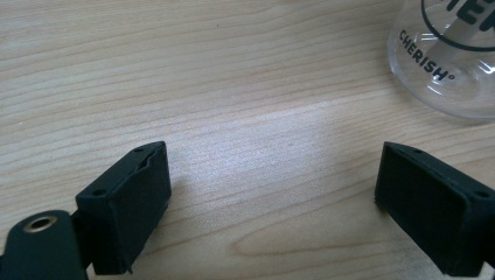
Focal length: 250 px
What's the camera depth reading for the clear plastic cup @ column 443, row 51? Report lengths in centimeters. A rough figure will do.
10 cm from the camera.
